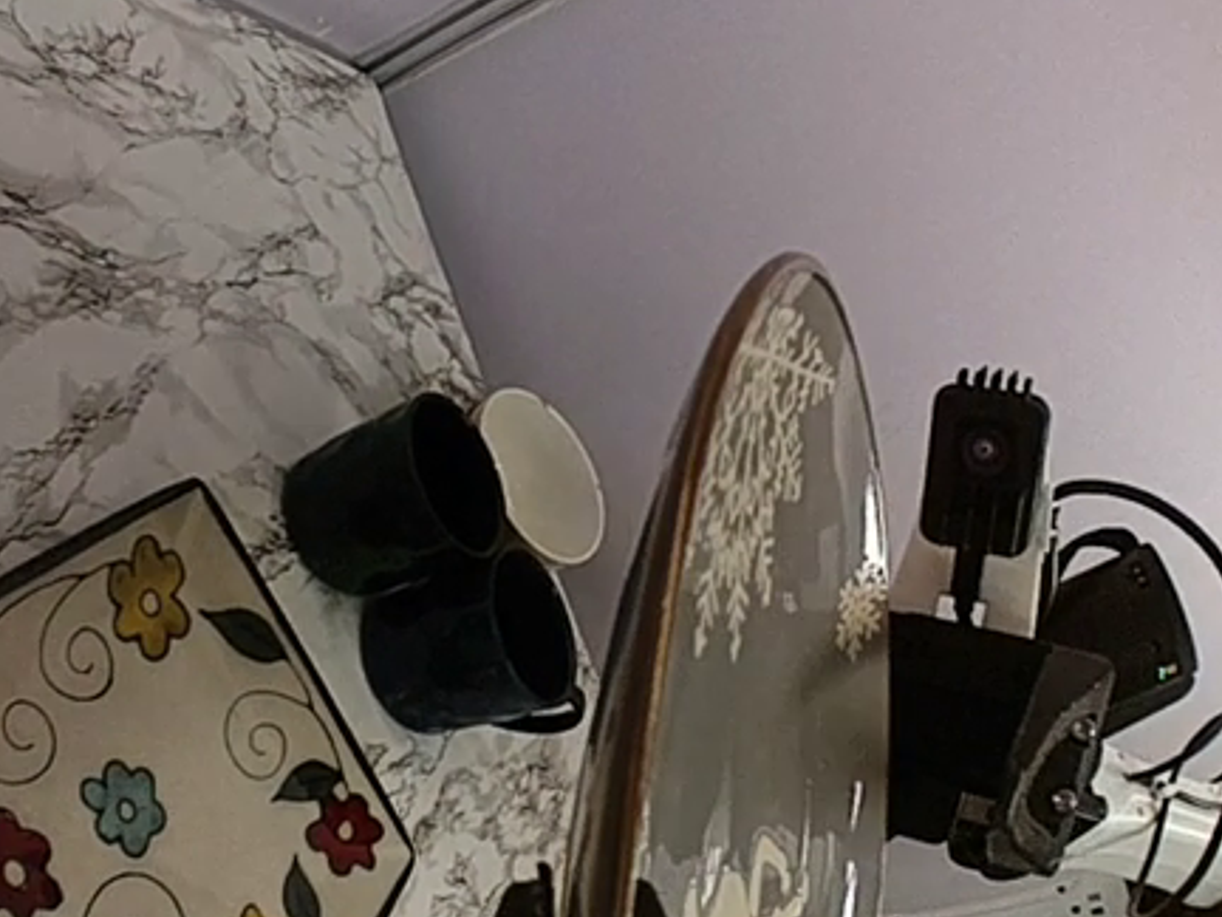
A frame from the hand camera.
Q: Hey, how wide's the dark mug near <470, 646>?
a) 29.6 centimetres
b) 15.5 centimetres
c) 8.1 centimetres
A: c
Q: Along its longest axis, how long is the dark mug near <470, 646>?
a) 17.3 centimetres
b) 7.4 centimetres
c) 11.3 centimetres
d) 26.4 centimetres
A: c
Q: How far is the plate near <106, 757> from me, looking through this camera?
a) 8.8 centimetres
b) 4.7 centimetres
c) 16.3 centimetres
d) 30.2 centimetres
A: d
